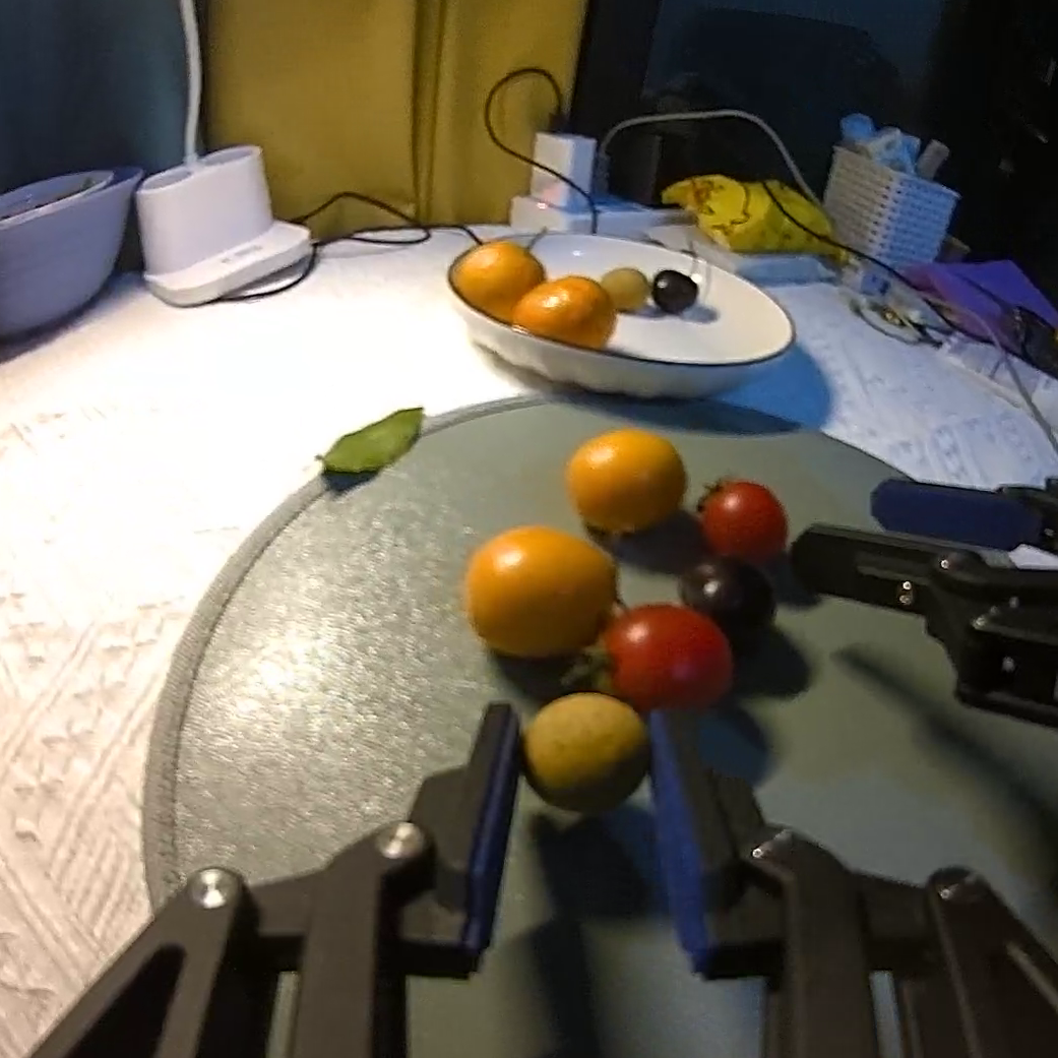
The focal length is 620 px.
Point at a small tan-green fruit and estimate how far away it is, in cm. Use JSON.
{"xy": [586, 751], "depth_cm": 11.1}
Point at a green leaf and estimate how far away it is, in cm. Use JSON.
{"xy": [372, 449], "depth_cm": 21.0}
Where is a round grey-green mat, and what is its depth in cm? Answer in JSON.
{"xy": [338, 688], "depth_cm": 14.4}
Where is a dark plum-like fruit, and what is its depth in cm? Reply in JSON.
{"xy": [729, 593], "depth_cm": 16.0}
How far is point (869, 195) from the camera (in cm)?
43.8
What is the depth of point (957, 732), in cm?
16.1
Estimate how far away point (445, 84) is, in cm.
33.4
